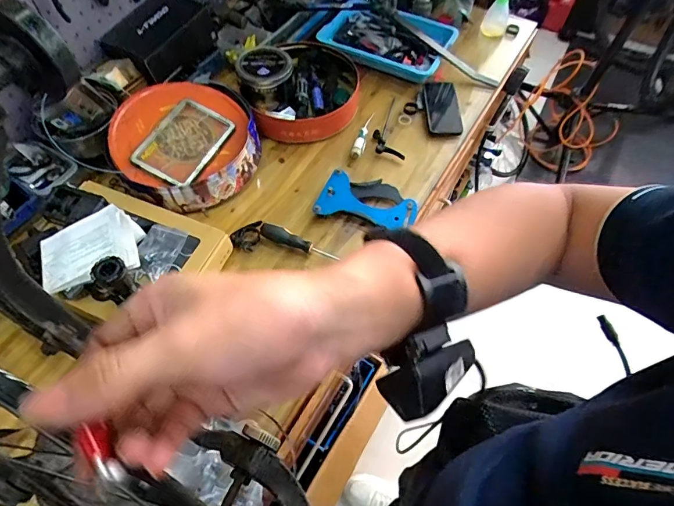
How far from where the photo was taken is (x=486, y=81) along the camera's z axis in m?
1.07

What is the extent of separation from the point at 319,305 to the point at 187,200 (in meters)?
0.68

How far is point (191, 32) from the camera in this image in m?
0.94

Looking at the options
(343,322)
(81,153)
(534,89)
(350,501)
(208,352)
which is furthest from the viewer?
(534,89)

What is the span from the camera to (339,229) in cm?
81.9

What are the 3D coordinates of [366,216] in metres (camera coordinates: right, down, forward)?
(0.060, -0.074, 0.829)

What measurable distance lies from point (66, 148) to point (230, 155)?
0.34 meters

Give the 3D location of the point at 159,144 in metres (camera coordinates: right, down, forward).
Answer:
(-0.351, -0.214, 0.821)

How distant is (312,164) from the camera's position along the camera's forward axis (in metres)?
0.92

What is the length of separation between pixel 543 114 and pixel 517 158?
0.901 feet

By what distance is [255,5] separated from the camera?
41.23 inches

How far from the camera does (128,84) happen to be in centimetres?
88.2

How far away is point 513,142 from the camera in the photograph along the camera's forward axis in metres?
2.17

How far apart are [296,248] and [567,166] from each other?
5.879 ft

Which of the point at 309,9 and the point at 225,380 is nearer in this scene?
the point at 225,380

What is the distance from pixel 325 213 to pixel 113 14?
63.6 centimetres

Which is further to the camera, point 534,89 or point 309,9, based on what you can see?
point 534,89

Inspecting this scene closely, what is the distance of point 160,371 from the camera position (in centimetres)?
16.4

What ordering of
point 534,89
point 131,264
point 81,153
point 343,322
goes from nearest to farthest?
1. point 343,322
2. point 131,264
3. point 81,153
4. point 534,89

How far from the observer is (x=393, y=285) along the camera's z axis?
21.7 cm

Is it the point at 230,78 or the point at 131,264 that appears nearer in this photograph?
the point at 131,264

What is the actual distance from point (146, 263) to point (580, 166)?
2.15 meters

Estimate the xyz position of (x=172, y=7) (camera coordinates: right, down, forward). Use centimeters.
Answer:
(-36.2, -53.9, 91.2)
